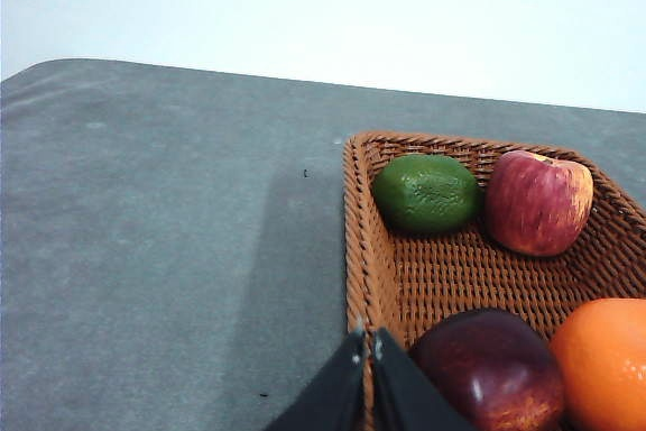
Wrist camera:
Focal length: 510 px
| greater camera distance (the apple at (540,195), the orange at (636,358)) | The apple. |
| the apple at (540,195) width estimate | 2.7 inches. |
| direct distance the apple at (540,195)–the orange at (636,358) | 5.6 inches. |
